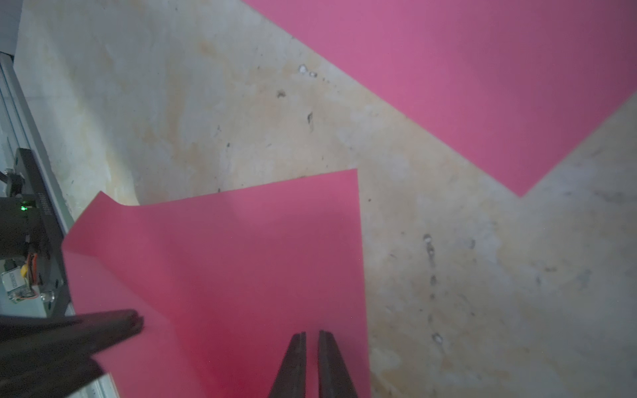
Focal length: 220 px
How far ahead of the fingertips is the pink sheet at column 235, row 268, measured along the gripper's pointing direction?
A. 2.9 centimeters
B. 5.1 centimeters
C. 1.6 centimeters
A. 2.9 centimeters
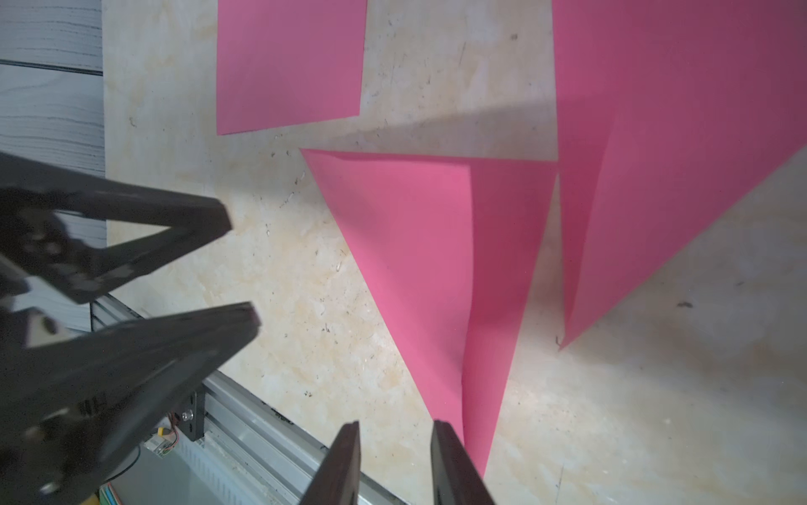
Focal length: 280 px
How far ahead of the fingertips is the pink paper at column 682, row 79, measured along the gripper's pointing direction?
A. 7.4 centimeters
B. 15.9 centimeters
A. 7.4 centimeters
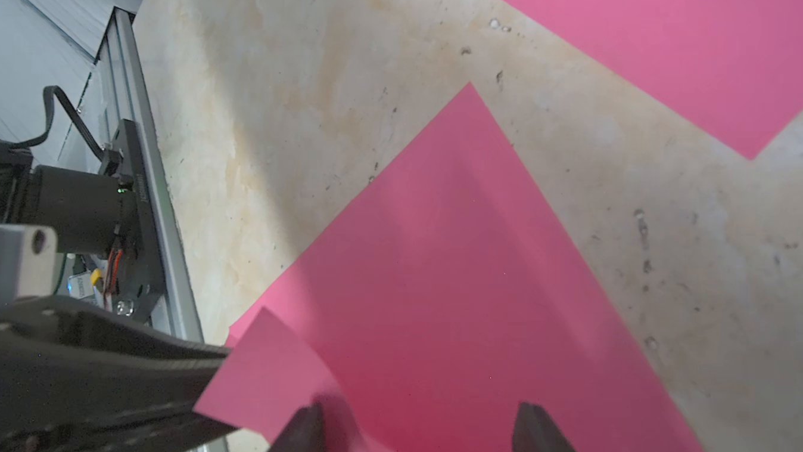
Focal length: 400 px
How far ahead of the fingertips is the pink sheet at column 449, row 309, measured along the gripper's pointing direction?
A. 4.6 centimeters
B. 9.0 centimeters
A. 4.6 centimeters
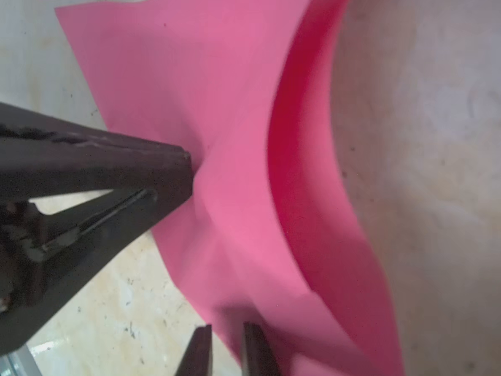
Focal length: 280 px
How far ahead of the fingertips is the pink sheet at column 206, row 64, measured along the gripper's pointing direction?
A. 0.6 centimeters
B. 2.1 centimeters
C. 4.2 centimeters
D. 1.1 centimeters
C. 4.2 centimeters
